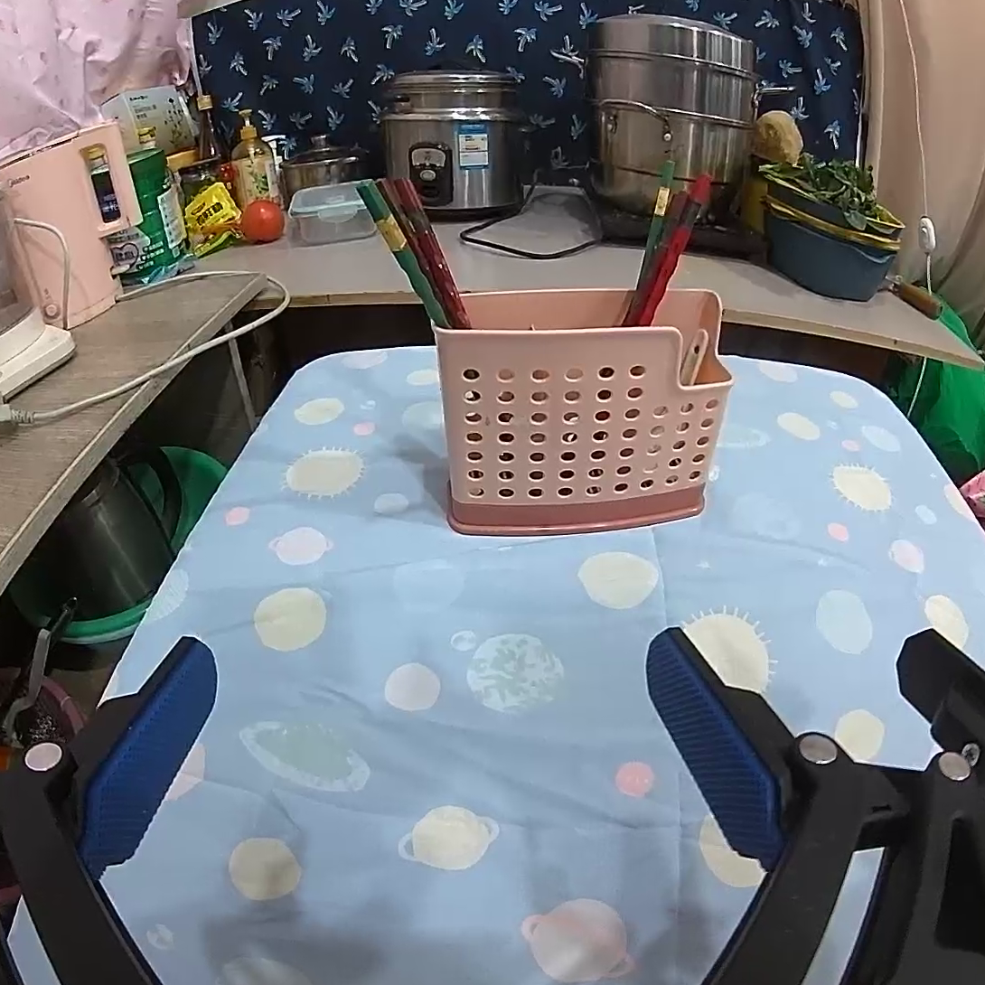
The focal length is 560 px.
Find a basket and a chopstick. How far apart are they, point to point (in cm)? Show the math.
Basket: pixel (573, 426), depth ≈ 31.9 cm
Chopstick: pixel (388, 226), depth ≈ 24.3 cm
Offset in the image plane ≈ 13.7 cm
Depth offset = 31.9 - 24.3 = 7.6 cm
Total distance = √(offset in the image plane² + depth offset²) = √(13.7² + 7.6²) = 15.7 cm
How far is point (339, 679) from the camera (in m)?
0.295
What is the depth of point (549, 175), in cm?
106.3
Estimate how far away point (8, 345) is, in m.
0.466
